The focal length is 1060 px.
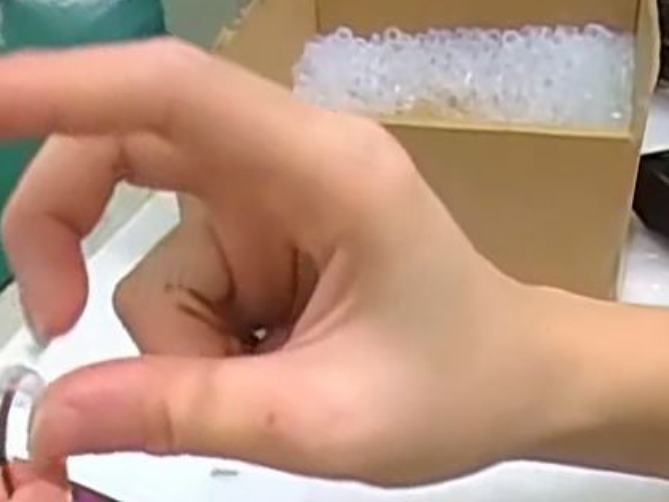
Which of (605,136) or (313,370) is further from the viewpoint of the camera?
(605,136)

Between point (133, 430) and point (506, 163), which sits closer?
point (133, 430)

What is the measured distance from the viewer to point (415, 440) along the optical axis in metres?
0.191

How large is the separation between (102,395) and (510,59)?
38.9 cm

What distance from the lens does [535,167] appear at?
1.189 feet

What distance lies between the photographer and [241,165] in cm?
17.6

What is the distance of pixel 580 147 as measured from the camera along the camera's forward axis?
35.5 centimetres

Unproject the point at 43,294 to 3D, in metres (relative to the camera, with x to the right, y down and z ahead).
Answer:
(-0.052, 0.008, 0.187)

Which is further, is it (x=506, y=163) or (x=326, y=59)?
(x=326, y=59)

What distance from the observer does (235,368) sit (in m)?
0.186

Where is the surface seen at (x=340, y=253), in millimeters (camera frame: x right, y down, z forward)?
(1, 0, 183)

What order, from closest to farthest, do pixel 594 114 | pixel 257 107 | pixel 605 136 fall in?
pixel 257 107 < pixel 605 136 < pixel 594 114

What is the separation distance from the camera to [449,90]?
0.535 meters

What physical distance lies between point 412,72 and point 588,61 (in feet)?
0.290

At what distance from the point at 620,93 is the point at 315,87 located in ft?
0.482

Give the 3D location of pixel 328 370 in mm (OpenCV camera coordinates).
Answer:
(-1, 21, 185)

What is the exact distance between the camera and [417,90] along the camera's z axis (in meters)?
0.538

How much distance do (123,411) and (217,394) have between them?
0.65 inches

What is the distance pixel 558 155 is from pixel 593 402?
0.153 meters

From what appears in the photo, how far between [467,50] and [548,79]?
0.165 feet

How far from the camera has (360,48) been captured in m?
0.553

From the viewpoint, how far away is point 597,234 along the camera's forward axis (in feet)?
1.209

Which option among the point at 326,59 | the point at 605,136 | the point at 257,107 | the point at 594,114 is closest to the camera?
the point at 257,107
